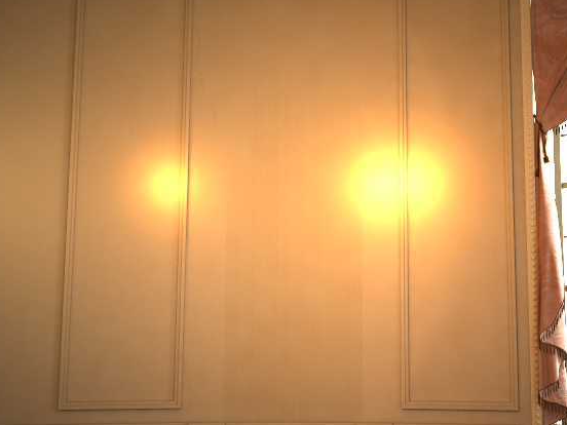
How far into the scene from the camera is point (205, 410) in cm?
553

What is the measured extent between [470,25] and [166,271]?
241cm

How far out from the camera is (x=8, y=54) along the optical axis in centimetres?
563

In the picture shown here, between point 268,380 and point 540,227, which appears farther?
point 268,380

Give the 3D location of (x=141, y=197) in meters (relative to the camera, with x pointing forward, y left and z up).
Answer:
(5.71, 0.87, 0.09)

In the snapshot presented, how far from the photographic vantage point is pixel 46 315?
547cm

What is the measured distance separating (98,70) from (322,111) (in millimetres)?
1410

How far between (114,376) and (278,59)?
222 cm

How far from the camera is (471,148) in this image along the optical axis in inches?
214

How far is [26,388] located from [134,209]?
1.22m

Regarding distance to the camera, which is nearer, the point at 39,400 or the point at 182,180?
the point at 39,400

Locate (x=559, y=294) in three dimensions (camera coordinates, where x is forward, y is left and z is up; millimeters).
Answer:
(4918, -1521, -451)

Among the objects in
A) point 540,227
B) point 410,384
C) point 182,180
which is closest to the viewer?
point 540,227

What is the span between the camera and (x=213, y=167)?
227 inches

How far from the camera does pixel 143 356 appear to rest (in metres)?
5.56

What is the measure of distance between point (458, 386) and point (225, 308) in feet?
4.89

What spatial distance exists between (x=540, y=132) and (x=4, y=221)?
3.18 meters

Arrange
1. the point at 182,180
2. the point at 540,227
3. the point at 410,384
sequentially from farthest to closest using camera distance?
the point at 182,180 > the point at 410,384 > the point at 540,227

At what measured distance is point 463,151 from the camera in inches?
215

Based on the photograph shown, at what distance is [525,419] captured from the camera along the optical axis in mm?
5051

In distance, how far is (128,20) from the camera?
19.3 feet

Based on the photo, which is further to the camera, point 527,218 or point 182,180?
point 182,180

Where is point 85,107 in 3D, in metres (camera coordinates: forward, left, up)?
(5.73, 1.21, 0.65)
